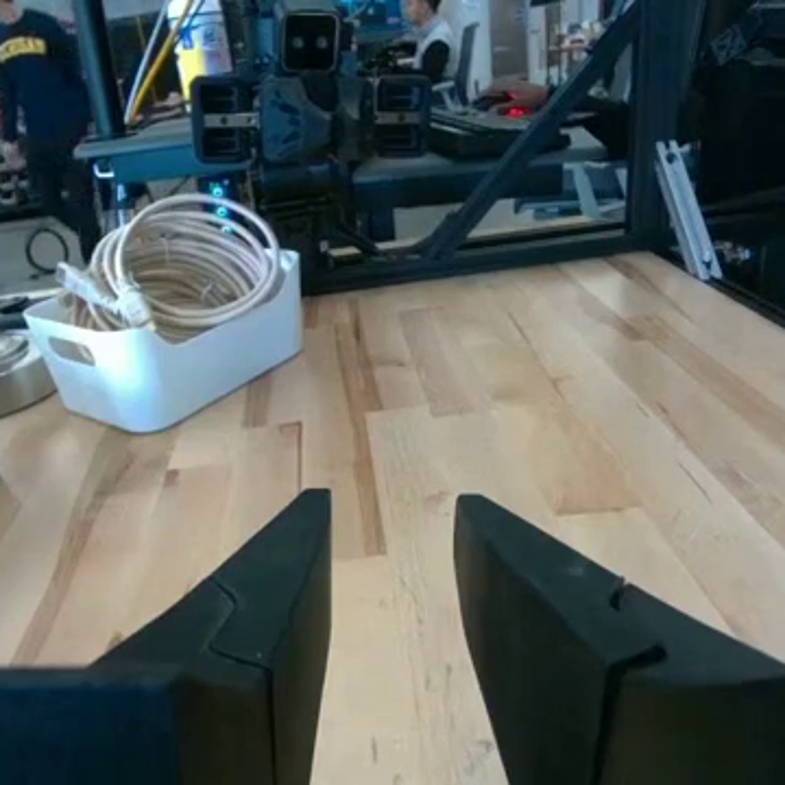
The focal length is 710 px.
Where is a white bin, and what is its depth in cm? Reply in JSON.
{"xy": [151, 380], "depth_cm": 50.4}
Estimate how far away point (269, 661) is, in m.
0.060
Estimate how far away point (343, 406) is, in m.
0.509
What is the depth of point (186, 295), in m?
0.579
